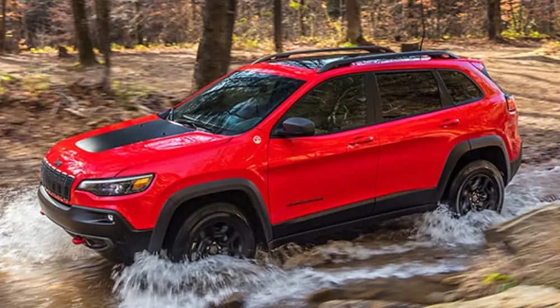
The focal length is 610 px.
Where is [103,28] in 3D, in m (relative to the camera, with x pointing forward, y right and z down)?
(15.38, -4.44, -3.17)

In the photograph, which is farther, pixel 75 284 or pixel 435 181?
pixel 435 181

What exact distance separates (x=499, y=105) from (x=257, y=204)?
3220 mm

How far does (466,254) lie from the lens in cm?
611

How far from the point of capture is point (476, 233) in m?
6.52

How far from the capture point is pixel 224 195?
5.13m

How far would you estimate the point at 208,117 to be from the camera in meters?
5.78

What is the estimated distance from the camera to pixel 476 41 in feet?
94.8

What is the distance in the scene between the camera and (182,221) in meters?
4.96

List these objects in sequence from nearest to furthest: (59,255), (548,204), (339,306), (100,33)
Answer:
1. (339,306)
2. (59,255)
3. (548,204)
4. (100,33)

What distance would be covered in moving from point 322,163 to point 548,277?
204cm

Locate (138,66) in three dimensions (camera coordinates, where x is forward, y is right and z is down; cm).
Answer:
(1900, -440, -271)

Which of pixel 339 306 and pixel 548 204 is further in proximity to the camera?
pixel 548 204

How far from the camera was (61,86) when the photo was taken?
1221 centimetres

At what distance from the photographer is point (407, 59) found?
643cm

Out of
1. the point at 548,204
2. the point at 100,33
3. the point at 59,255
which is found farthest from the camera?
the point at 100,33

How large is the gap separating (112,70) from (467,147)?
13144 millimetres

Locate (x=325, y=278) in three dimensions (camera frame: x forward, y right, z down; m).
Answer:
(5.46, 0.41, 1.11)

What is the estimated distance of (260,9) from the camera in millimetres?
35125

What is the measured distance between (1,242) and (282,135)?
3.16 m

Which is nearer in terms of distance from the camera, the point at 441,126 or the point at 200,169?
the point at 200,169

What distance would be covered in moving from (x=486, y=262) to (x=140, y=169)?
10.8 ft

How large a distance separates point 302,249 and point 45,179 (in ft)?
8.20
